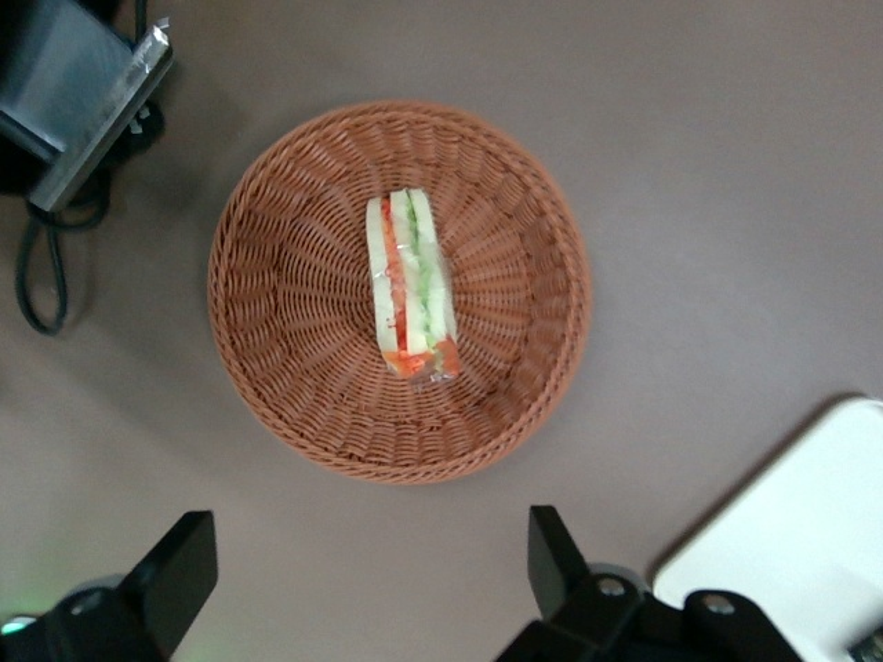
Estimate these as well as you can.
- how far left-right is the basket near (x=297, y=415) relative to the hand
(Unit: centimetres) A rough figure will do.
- 11 cm to the left, more or less.
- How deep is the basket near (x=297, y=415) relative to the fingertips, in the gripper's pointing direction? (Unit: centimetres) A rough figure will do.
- Roughly 28 cm ahead of the tips.
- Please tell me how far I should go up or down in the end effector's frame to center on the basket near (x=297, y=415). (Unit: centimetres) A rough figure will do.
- The gripper should go 6 cm down.
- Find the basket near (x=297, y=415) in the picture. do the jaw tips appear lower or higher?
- In the picture, the jaw tips appear lower than the basket near (x=297, y=415).
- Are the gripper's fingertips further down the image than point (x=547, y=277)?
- Yes.
